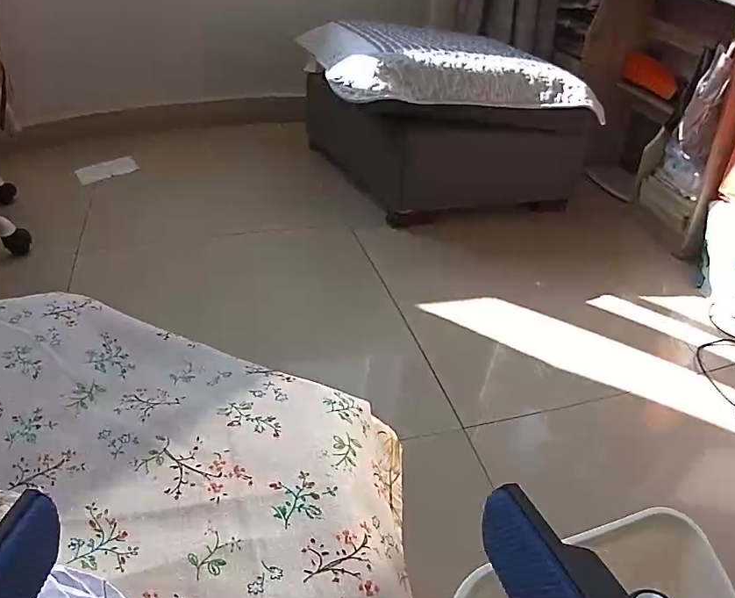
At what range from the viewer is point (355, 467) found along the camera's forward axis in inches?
13.78

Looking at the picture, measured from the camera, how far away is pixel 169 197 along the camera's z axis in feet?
4.009

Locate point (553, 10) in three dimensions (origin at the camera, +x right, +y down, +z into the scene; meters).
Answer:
(0.638, -0.933, 1.517)

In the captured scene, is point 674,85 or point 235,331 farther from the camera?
point 674,85

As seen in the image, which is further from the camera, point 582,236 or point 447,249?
point 582,236

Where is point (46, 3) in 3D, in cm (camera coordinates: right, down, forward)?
(-92.4, -94.2, 126.5)

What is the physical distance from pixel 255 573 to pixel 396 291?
0.746 m

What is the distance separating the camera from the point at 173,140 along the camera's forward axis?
5.062 ft

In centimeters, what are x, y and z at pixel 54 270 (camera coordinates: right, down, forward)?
(-61.1, -6.6, 94.2)

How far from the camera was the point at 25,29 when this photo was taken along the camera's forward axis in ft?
4.210

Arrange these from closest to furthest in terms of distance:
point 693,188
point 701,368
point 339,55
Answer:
point 701,368, point 339,55, point 693,188

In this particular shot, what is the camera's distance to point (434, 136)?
3.531ft

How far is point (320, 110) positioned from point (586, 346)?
89.8cm

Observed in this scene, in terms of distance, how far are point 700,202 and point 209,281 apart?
3.920ft

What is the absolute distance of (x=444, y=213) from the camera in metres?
1.263

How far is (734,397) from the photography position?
0.858m

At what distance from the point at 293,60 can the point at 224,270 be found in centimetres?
98.1

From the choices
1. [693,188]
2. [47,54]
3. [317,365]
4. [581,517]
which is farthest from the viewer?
[47,54]

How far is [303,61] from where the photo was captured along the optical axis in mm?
1657

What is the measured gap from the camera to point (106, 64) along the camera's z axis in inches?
57.24

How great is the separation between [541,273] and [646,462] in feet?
1.602

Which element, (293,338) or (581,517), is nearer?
(581,517)

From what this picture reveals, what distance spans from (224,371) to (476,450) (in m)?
0.407
